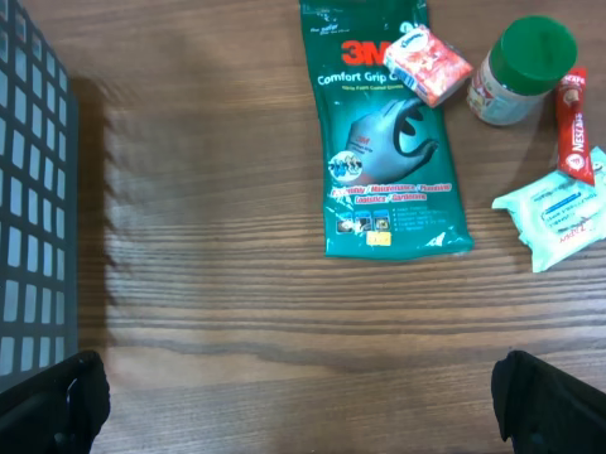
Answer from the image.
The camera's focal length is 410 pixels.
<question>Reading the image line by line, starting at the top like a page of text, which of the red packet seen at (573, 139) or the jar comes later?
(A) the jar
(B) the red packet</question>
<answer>B</answer>
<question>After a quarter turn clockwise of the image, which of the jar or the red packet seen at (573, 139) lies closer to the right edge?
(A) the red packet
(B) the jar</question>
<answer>B</answer>
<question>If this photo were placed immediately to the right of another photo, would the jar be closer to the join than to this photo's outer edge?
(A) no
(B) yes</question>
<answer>A</answer>
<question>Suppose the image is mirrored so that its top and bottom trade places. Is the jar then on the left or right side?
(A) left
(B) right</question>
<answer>B</answer>
